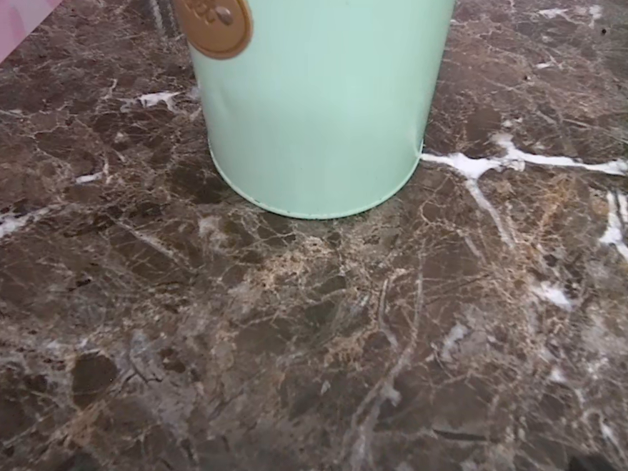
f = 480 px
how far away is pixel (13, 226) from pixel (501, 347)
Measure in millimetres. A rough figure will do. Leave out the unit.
206

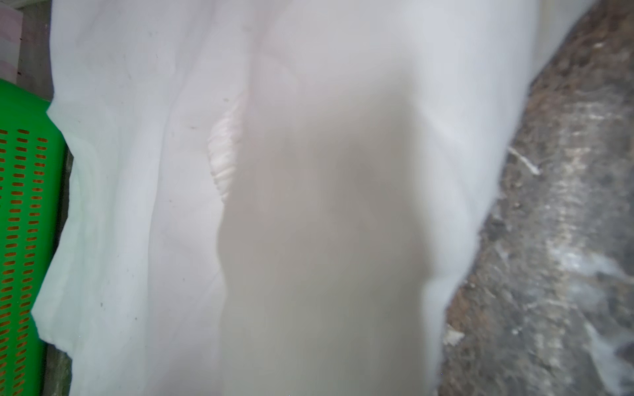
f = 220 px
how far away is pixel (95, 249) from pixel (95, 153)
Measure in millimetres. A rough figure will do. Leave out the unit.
69

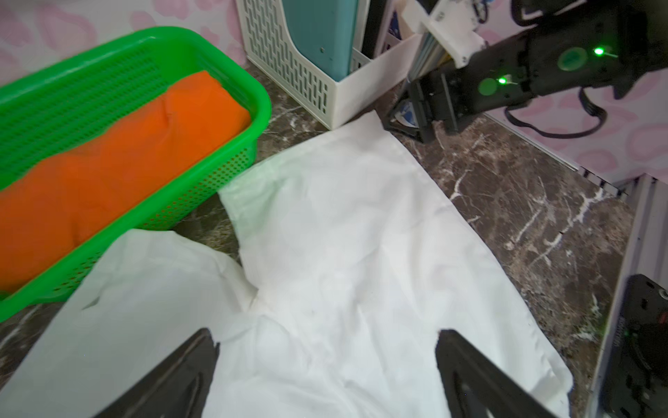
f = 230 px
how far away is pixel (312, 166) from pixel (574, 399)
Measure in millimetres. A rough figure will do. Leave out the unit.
427

